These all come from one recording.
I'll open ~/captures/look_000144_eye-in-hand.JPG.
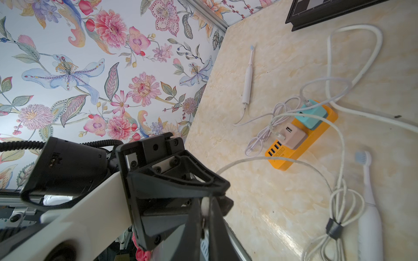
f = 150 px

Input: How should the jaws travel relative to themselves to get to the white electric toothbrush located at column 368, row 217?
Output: Right: 23.8 centimetres, down: 11.9 centimetres, forward: 7.4 centimetres
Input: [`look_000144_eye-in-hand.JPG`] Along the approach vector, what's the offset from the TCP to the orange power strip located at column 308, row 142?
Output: 19.5 centimetres
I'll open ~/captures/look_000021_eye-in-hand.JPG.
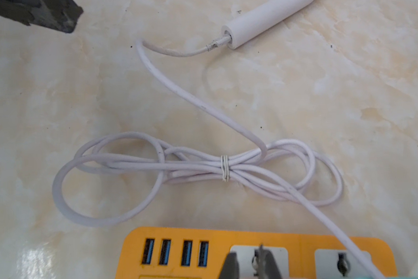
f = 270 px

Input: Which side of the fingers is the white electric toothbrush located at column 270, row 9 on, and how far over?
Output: Right: 2.2 centimetres
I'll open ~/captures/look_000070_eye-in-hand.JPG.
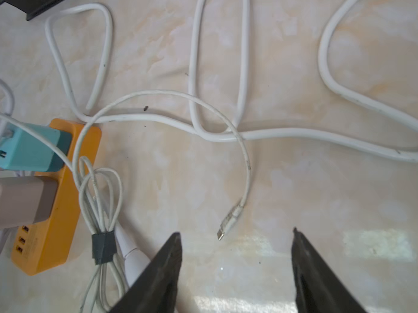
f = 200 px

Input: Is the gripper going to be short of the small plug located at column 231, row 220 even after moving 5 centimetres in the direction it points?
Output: Yes
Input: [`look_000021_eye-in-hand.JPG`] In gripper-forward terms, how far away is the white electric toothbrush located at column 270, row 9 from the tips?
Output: 23.9 centimetres
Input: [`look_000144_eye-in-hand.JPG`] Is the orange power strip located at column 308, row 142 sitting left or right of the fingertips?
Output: Right
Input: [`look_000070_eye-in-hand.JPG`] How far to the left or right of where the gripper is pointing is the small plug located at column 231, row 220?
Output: Left: 0.6 centimetres
